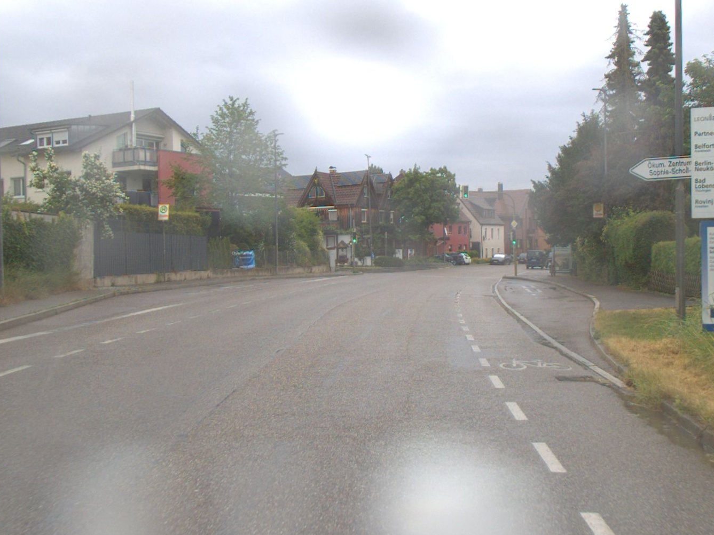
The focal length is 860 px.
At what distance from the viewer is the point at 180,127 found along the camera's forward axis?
213 feet

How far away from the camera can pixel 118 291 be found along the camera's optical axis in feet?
102

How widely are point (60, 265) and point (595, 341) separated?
19.2 metres

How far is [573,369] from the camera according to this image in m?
11.9

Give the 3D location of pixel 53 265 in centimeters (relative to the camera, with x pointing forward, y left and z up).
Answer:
(2800, 962, 6)

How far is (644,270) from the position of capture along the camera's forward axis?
29913mm

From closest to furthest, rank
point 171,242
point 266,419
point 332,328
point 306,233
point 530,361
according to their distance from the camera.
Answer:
point 266,419, point 530,361, point 332,328, point 171,242, point 306,233

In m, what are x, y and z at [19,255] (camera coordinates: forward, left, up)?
(26.04, 9.94, 0.35)

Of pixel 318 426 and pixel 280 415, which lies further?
pixel 280 415

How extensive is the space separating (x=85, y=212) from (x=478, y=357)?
2071 centimetres

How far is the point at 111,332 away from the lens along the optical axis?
1706 centimetres

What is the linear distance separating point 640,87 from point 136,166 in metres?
33.0

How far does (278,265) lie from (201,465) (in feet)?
153

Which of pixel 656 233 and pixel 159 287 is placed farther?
pixel 159 287

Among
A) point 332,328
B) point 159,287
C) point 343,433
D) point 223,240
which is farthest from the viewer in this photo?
point 223,240

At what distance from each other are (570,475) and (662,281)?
936 inches

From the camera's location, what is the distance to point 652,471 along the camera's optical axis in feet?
20.6

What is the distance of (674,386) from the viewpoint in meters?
8.61

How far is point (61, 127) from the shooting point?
58563mm

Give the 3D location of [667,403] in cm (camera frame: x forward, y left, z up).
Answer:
(867, -318, -133)

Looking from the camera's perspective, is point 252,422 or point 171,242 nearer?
point 252,422

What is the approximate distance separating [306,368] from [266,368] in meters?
0.56

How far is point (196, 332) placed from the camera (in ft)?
56.3
